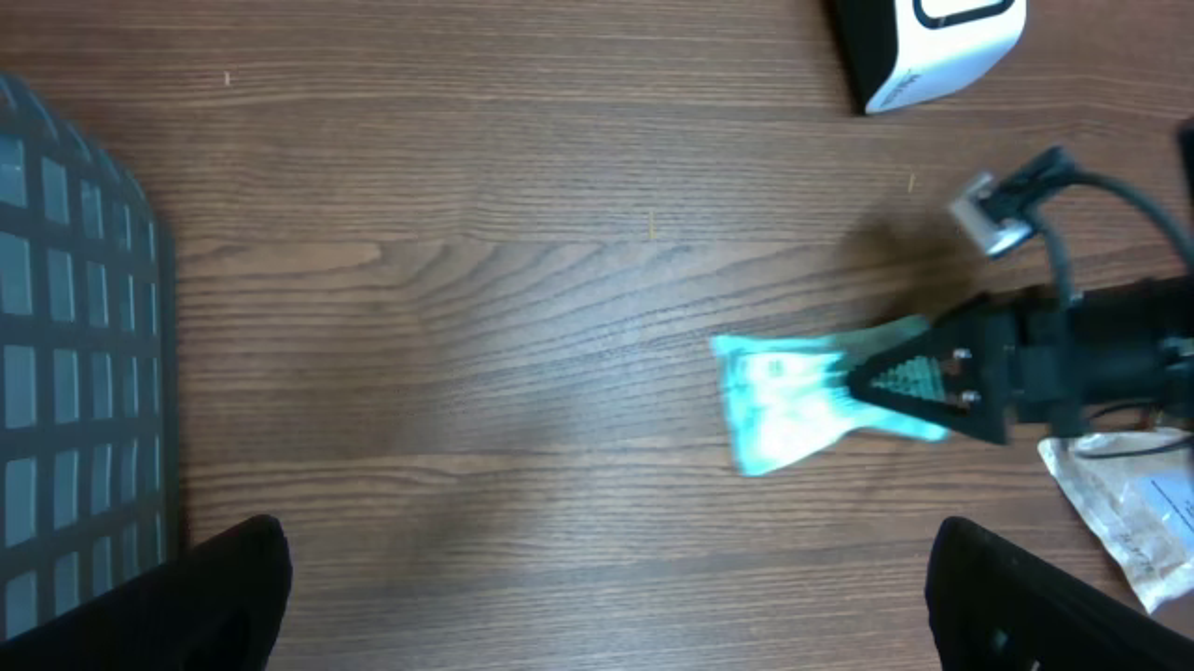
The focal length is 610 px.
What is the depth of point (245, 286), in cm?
33.7
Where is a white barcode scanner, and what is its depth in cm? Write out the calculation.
Location: (922, 45)
Edges: (846, 56), (1002, 56)
Span in pixels = 1002 − 846 = 156 px
Real span ≈ 9.3 cm
Depth = focal length × real span / span in pixels = 610 × 9.3 / 156 = 36.4 cm
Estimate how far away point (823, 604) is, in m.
0.375
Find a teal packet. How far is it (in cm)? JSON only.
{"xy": [793, 410], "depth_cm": 38.1}
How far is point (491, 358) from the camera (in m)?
0.355
